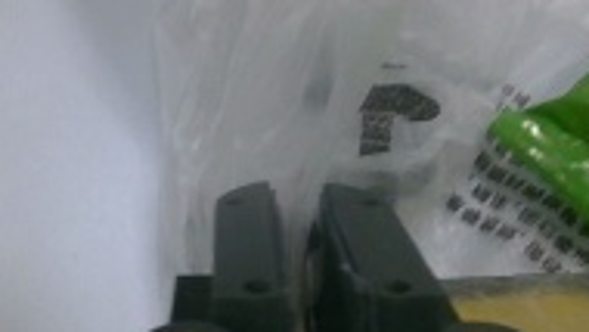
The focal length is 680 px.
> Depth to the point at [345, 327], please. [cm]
Somewhere near 8.0 centimeters.
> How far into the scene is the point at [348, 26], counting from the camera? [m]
It's about 0.163 meters away.
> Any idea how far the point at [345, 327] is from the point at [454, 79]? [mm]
~85 millimeters
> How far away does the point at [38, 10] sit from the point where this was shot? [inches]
It's 6.7 inches away.
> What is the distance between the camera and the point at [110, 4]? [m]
About 0.170 meters.
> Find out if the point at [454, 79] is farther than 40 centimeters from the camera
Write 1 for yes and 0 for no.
0
